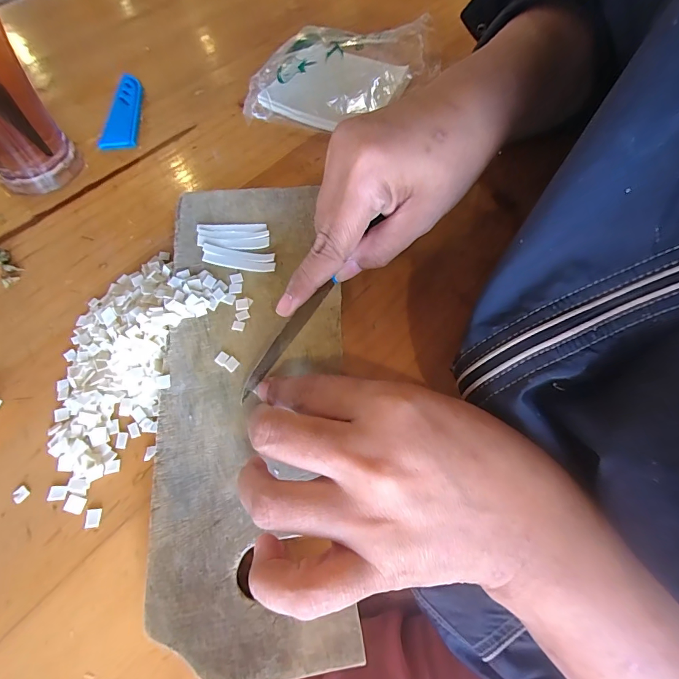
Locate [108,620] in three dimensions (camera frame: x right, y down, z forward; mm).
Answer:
(-104, 126, 172)

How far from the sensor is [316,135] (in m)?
0.31

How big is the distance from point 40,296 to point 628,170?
314mm

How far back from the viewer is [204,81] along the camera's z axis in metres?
0.33

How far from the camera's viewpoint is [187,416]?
0.650 feet

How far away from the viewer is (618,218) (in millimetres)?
154

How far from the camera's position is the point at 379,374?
0.23 metres

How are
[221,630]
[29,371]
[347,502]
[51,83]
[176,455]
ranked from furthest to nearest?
[51,83] → [29,371] → [176,455] → [221,630] → [347,502]

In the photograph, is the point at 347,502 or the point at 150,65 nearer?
the point at 347,502

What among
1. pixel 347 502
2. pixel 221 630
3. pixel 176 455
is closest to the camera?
pixel 347 502

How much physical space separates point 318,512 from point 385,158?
0.496ft

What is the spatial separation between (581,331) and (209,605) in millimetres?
196

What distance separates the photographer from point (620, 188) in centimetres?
14.9

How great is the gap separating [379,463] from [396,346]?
11.1 centimetres

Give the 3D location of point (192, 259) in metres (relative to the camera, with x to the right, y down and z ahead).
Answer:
(-0.091, -0.050, 0.239)

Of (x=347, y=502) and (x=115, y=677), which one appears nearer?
(x=347, y=502)

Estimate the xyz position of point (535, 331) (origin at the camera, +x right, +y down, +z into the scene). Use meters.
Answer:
(0.084, -0.003, 0.165)

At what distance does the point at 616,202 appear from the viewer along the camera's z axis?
5.96 inches

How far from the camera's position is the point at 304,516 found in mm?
134

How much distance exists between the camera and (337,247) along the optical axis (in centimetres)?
19.4

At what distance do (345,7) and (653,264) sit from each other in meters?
0.41

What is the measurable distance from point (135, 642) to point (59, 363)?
0.491 feet

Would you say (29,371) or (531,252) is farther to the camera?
(29,371)
